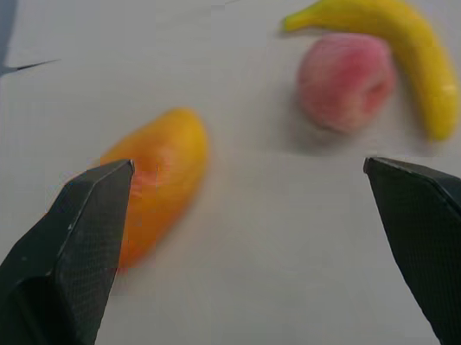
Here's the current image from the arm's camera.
Q: Which way does the curved yellow banana travel if it's shoved inward, toward the photo's middle, right or left?
A: Left
Q: Laying a cloth over one half of the frame, right or left, which half leaves the curved yellow banana covered?
A: Right
Q: If x were measured rightward from the left edge, which of the pink peach and the image centre would have the higher x, the object or the centre?
A: The object
Q: If this image were a map with north pointing up, which of the curved yellow banana or the pink peach would lie further north?
A: The curved yellow banana
Q: To tow the pink peach toward the nearer side edge of the picture, do you pull it right?
A: Yes
